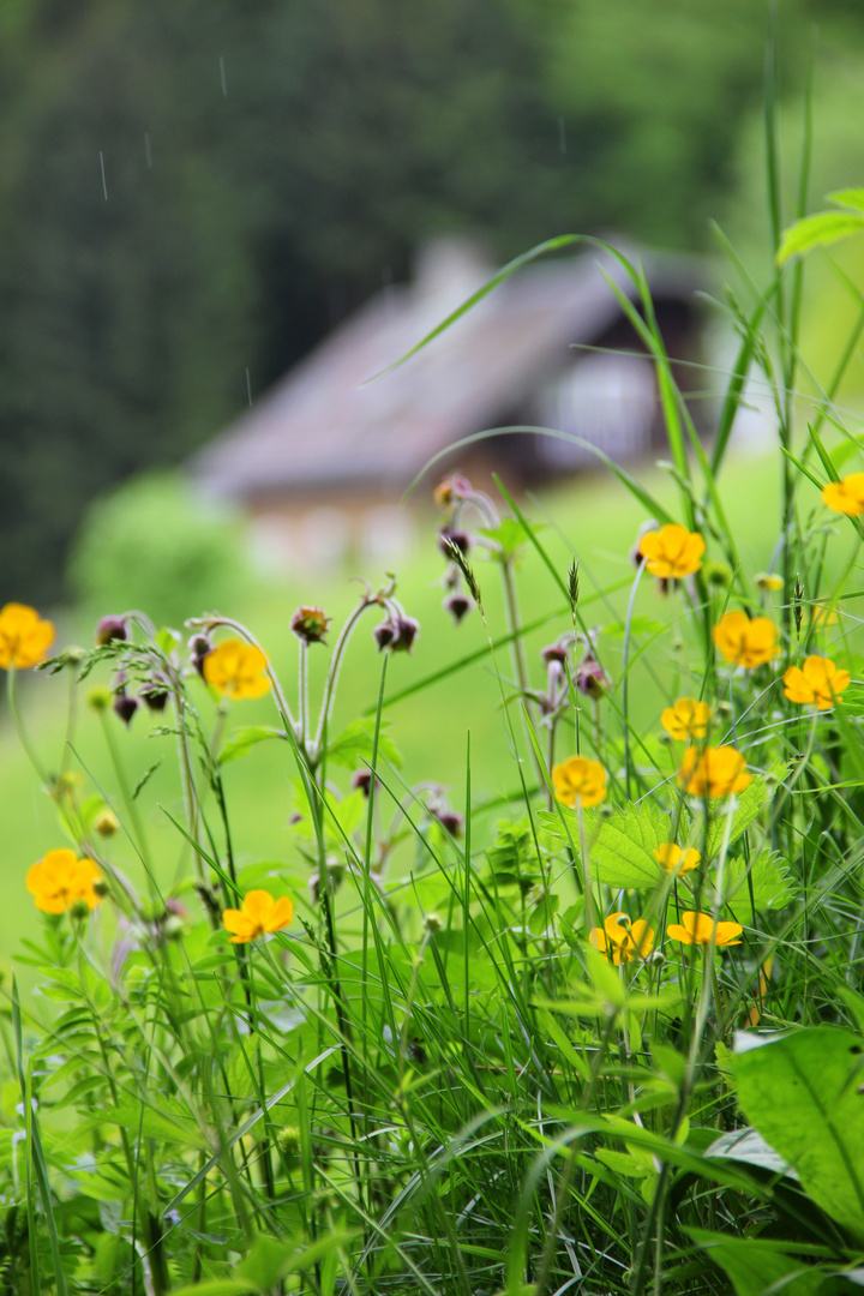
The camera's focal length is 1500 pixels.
The true width of the yellow buttercup flower at [64, 881] is 25 millimeters.
The distance between the camera and the yellow buttercup flower at [64, 881] comes out to 504 millimeters.
